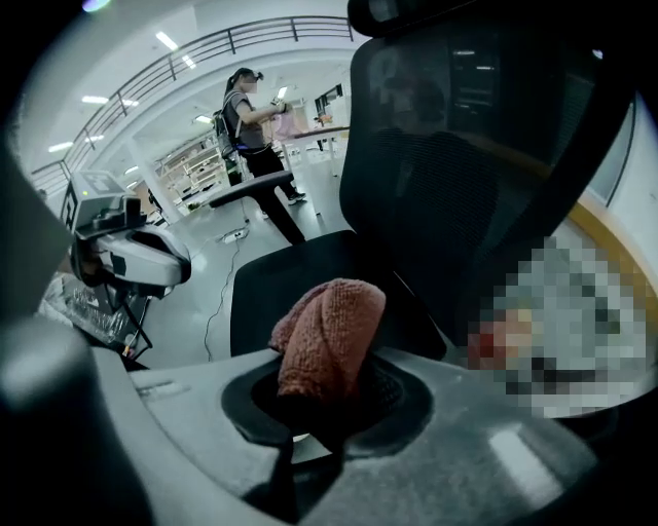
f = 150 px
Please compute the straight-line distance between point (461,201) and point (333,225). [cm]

125 centimeters.

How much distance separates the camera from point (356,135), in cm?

31 centimeters.

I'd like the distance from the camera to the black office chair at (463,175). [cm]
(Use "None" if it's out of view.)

14 centimeters.

